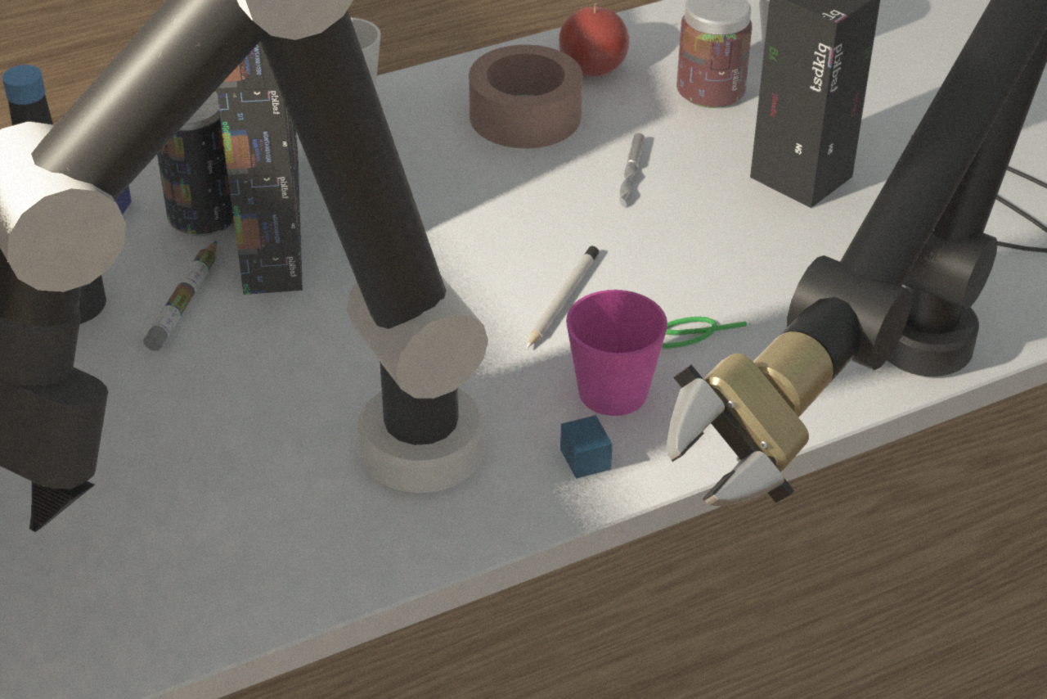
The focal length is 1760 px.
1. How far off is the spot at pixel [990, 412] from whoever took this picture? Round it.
8 ft.
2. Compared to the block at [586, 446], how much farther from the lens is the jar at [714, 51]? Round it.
1 ft.
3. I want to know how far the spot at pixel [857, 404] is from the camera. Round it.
5 ft.
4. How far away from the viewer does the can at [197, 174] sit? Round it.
5 ft.
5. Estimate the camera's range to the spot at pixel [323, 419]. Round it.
5 ft.
